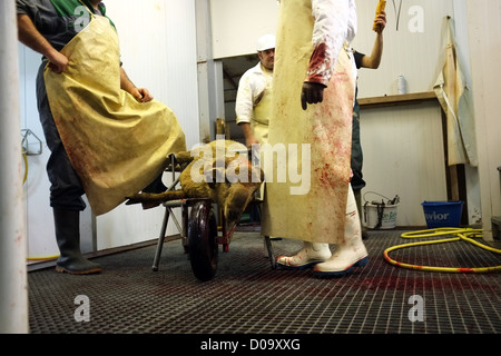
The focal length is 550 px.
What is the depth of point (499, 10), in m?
3.299
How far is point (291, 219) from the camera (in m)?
2.551
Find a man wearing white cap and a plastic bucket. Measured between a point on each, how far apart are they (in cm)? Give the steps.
Man wearing white cap: pixel (256, 95), depth ≈ 372.3 cm
Plastic bucket: pixel (442, 214), depth ≈ 421.5 cm
Difference across the image ≈ 164.5 cm
Depth difference = 421.5 − 372.3 = 49.2 cm
Straight-line distance = √(difference across the image² + depth difference²) = √(164.5² + 49.2²) = 171.7 cm
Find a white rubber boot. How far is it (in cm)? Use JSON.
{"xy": [346, 247], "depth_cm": 257.9}
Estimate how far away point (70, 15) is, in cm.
276.4
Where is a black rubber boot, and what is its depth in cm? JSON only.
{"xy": [70, 244], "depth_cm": 283.3}
